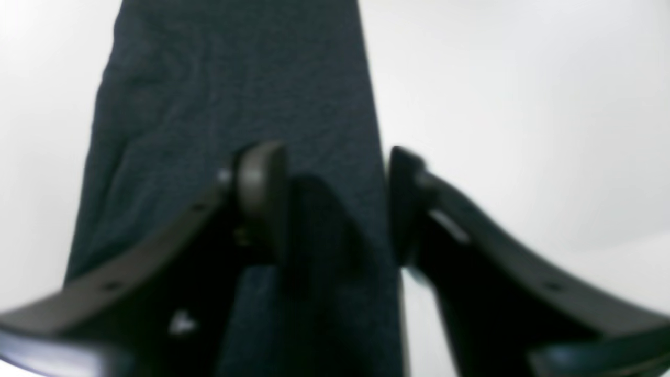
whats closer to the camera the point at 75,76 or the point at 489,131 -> point at 489,131
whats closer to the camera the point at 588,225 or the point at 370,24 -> point at 588,225
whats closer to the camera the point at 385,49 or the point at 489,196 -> point at 489,196
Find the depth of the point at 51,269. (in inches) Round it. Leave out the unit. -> 5
